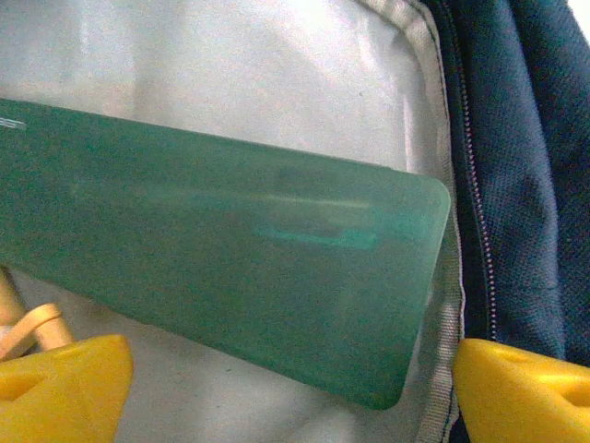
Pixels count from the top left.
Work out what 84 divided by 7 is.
84 divided by 7 is 12.
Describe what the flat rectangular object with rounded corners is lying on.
Pale grey fabric lining
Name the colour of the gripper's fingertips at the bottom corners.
Yellow
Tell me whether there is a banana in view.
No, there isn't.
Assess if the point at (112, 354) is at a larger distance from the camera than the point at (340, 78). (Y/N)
N
